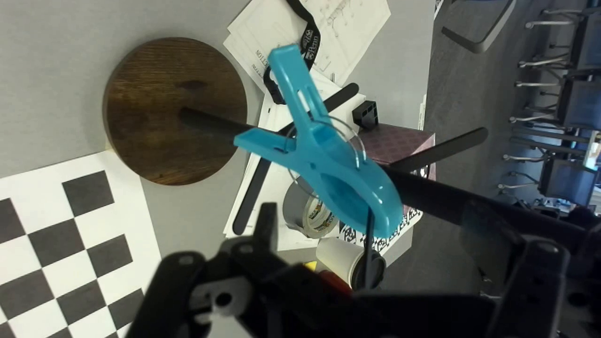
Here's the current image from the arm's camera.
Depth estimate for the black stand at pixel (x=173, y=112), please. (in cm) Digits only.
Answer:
38.2
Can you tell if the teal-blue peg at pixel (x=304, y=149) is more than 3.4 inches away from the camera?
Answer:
yes
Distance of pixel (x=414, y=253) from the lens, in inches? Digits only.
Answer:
114.4
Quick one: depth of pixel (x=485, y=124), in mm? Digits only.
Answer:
3253
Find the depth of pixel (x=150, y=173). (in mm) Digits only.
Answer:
383
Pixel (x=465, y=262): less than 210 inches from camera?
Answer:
yes
